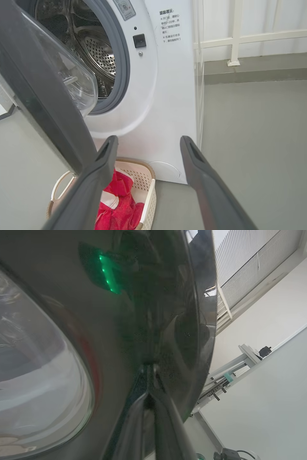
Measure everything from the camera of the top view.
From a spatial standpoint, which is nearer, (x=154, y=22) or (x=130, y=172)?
(x=154, y=22)

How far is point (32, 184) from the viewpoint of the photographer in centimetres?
65.6

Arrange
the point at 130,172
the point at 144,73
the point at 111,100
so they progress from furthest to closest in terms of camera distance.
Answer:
1. the point at 130,172
2. the point at 111,100
3. the point at 144,73

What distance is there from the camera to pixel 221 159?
0.589m

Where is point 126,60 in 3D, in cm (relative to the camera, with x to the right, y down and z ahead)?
(-5.7, -11.4, 32.5)

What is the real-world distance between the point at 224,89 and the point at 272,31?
0.458 meters

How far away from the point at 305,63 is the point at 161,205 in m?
1.073

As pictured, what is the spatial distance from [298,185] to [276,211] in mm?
118

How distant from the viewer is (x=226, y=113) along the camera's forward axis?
788 millimetres

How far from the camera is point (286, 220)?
15.97 inches

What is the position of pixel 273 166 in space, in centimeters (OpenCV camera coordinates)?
(39.4, 17.0, 53.2)

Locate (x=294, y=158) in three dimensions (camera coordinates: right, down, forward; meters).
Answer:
(0.473, 0.145, 0.539)

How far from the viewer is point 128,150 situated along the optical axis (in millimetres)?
482

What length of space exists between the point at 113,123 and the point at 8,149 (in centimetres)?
93.1

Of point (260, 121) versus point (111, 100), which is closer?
point (111, 100)

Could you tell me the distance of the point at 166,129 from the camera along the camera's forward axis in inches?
15.34

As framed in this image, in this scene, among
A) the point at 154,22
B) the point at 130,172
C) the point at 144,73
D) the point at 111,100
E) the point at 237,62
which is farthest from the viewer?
the point at 237,62

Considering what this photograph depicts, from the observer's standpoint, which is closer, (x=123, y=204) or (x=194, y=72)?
(x=194, y=72)

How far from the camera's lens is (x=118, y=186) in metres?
0.444

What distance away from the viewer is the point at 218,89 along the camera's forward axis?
97.1cm

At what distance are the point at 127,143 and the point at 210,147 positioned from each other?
0.355 meters

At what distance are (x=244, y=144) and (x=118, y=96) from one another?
521 millimetres

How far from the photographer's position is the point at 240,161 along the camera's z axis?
571 millimetres
